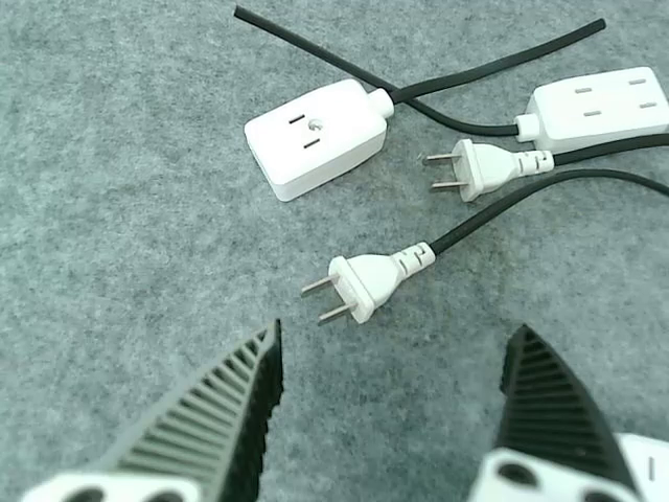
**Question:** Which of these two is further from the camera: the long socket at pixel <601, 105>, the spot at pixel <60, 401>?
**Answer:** the long socket at pixel <601, 105>

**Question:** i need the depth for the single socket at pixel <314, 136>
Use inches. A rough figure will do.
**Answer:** 6 in

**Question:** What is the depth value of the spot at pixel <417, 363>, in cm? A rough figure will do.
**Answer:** 15 cm

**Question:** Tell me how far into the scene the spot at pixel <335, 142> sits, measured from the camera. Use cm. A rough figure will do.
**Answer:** 16 cm

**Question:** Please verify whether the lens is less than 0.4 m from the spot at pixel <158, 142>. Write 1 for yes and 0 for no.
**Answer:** 1

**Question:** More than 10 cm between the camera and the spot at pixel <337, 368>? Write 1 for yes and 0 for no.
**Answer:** 1

